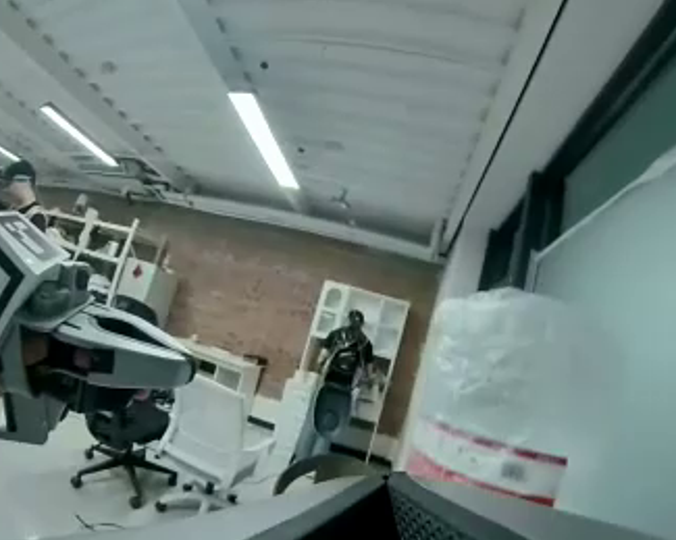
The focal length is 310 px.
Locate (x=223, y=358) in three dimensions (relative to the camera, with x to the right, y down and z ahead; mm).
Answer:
(-1365, 1001, 3588)

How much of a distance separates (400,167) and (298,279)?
1918 mm

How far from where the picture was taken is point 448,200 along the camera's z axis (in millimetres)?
2928

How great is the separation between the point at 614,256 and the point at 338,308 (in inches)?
114.01

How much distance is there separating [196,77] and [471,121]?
2107 millimetres

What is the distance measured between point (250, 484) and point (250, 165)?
3.12 m

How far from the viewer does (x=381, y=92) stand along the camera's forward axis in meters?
1.97

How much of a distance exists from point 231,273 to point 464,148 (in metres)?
3.17

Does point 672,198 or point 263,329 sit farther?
point 263,329

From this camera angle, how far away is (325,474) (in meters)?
1.39

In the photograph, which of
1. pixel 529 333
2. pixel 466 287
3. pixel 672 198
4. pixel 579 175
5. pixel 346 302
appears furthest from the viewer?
pixel 346 302

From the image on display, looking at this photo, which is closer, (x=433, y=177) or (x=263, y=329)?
(x=433, y=177)

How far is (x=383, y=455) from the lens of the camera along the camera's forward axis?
3.20 m

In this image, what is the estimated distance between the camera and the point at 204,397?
4.906 ft

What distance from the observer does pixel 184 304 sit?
4.13m

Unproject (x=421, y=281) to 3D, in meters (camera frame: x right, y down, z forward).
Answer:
(1.001, 0.128, 3.715)

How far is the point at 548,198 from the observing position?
1668 millimetres

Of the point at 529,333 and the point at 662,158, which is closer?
the point at 529,333

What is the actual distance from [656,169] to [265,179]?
11.939 ft

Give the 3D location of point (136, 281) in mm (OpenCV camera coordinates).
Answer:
(-2462, 82, 3654)

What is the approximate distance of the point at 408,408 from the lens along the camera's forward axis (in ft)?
10.95

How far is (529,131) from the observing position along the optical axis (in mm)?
1524

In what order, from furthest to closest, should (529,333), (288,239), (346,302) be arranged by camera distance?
1. (288,239)
2. (346,302)
3. (529,333)
